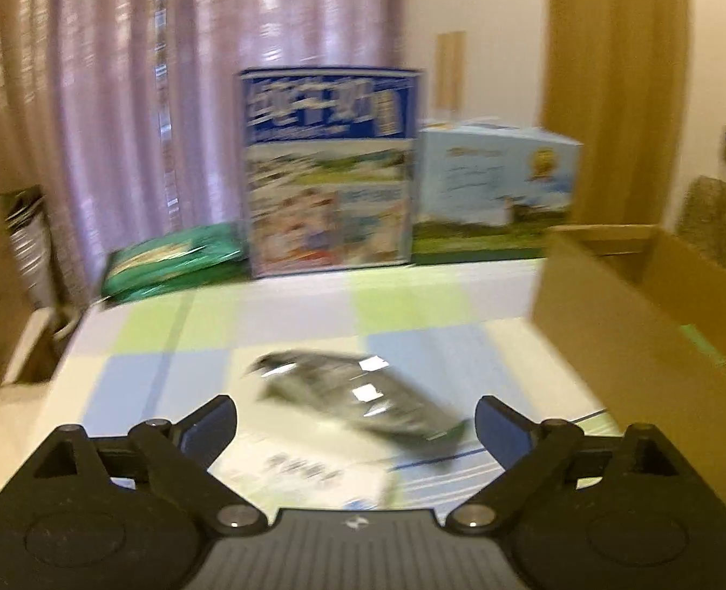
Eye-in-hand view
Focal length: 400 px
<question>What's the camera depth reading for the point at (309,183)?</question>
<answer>Approx. 19.4 in.</answer>
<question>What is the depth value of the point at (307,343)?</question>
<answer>Approx. 17.2 in.</answer>
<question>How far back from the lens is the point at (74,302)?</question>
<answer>Approx. 52.0 in.</answer>
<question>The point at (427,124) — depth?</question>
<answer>Approx. 20.6 in.</answer>
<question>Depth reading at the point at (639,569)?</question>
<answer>Approx. 1.5 in.</answer>
